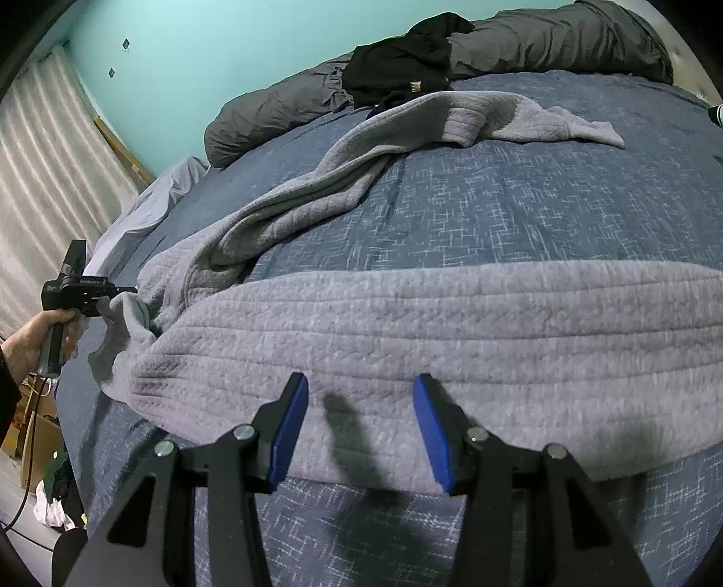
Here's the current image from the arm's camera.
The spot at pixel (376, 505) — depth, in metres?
Approximately 0.109 metres.

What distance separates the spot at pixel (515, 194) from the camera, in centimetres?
Approximately 19.4 centimetres.

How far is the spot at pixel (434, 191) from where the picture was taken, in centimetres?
Approximately 23.9 centimetres.

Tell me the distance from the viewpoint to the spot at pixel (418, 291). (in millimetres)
Approximately 131 millimetres.

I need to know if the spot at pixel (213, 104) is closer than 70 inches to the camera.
Yep.

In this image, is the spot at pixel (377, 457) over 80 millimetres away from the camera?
Yep.

